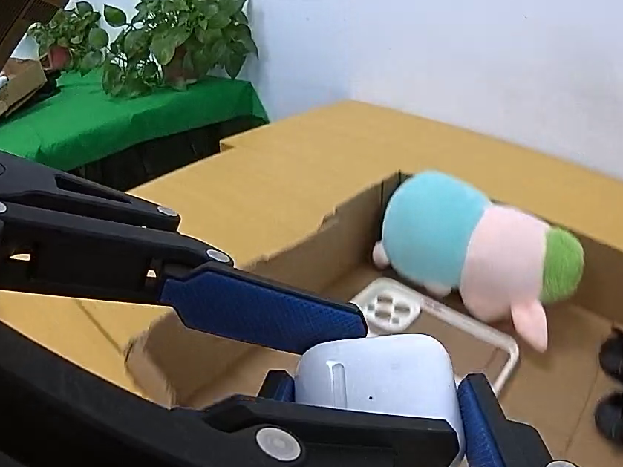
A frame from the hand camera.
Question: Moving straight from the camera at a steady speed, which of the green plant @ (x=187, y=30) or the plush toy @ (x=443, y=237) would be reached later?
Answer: the green plant

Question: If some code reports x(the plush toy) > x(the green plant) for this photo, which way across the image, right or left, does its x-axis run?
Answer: right

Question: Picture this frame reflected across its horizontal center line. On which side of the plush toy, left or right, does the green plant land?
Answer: left

